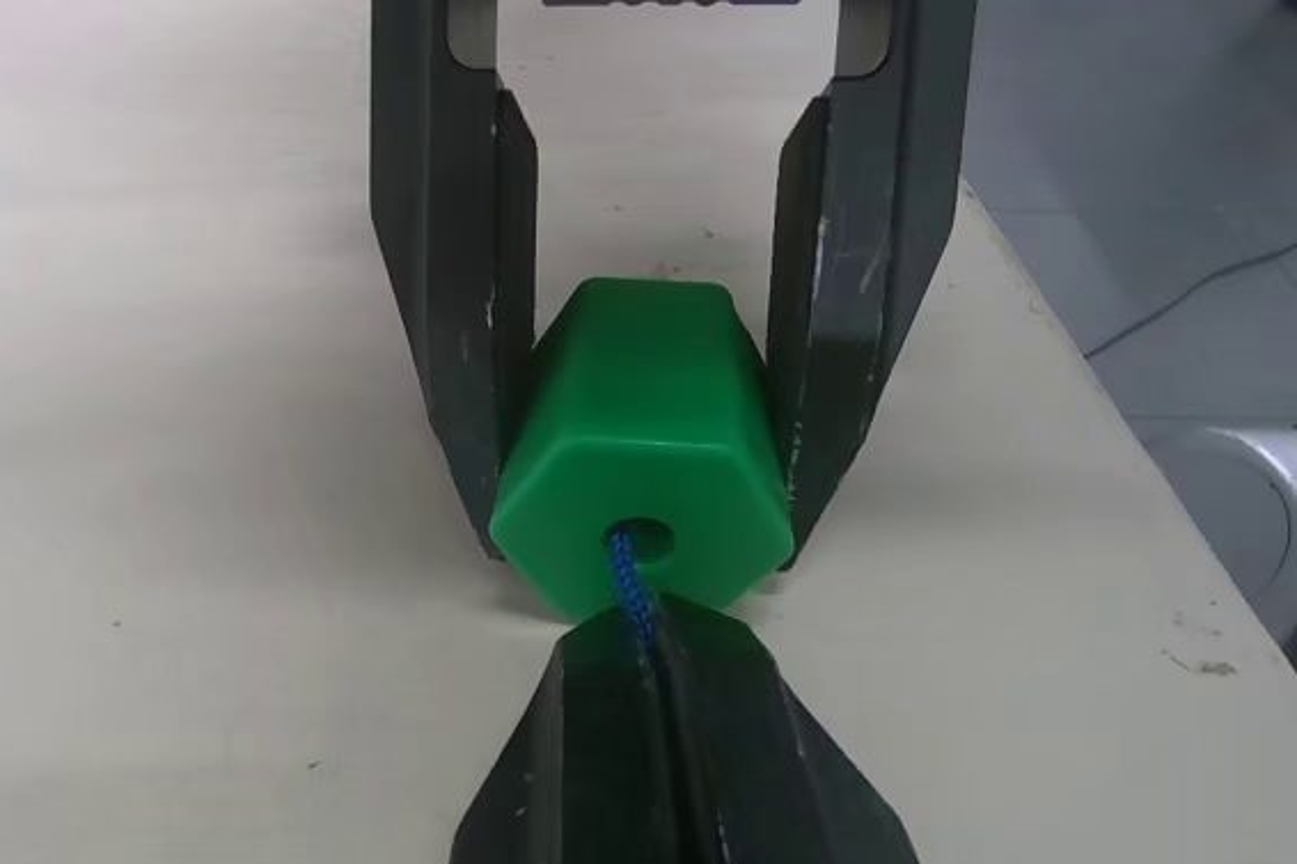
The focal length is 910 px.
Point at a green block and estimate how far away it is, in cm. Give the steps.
Position in the image: (647, 436)
Edge pixels: (511, 453), (769, 435)
Span in the image = √((769 - 511)² + (453 - 435)²) = 259 px
True span ≈ 2.7 cm
Distance from the camera = focal length · true span / span in the image = 910 · 2.7 / 259 = 9.5 cm
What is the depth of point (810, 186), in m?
0.090
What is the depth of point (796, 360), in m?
0.092
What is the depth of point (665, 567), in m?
0.096
